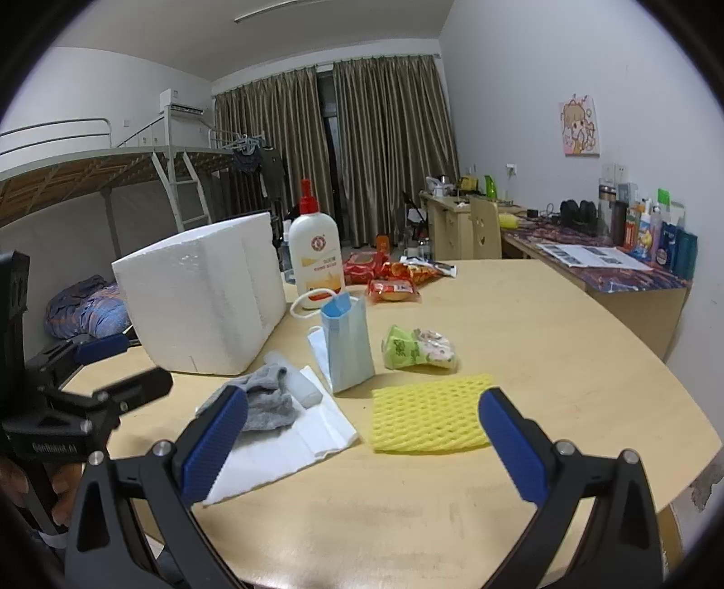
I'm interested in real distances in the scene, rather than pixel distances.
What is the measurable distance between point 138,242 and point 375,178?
9.582ft

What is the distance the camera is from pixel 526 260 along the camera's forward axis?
0.560 meters

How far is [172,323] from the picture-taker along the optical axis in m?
0.265

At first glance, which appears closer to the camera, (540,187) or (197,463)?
(197,463)

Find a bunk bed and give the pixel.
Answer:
(91, 177)

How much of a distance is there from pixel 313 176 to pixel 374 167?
823 mm

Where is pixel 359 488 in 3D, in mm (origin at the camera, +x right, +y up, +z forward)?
(-2, -125, 165)

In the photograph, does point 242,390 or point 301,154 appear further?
point 301,154

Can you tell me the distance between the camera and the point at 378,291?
42.1cm

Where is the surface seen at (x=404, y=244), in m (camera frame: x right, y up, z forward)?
(0.509, 0.783, 3.309)

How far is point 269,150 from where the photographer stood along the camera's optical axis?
118.85 inches

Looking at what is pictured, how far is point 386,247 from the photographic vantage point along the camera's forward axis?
3305 mm

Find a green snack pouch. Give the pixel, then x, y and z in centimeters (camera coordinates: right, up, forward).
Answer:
(416, 349), at (5.2, -3.9, 26.2)

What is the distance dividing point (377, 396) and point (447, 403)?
0.061 m

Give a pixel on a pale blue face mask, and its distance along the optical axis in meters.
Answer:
(349, 345), 0.231 meters

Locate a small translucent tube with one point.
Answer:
(299, 385)

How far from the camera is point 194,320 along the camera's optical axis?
26.0 centimetres

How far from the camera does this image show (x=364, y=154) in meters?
3.188

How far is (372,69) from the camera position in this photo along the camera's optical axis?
8.732 feet

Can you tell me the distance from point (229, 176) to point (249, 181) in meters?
0.376

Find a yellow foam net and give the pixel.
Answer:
(426,415)

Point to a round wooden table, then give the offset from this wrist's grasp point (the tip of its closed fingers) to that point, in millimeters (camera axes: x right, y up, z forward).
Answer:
[521,317], offset (223, 24, 218)

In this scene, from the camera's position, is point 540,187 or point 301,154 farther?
point 301,154
